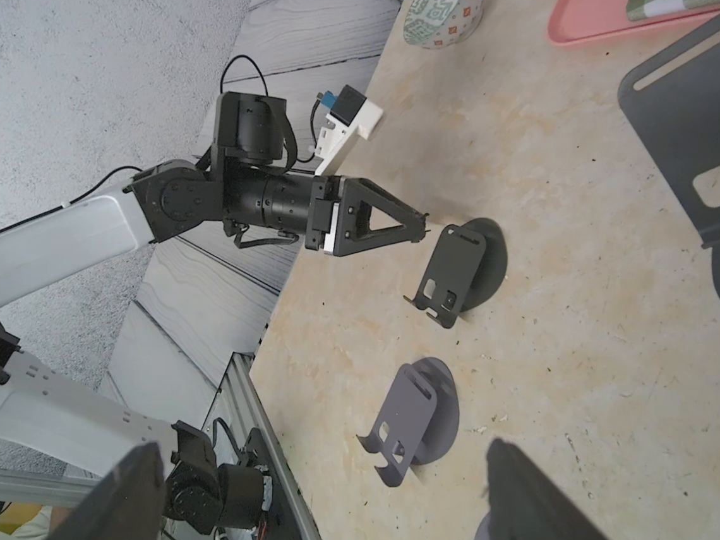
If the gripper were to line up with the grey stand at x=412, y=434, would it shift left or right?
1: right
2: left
1: right
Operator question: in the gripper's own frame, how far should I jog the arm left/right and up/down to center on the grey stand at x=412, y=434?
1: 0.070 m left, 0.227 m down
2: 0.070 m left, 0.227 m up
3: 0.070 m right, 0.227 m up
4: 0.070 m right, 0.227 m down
4: 0.070 m right, 0.227 m down
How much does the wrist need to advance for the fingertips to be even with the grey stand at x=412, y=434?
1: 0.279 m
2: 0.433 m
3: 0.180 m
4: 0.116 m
3: 0.180 m
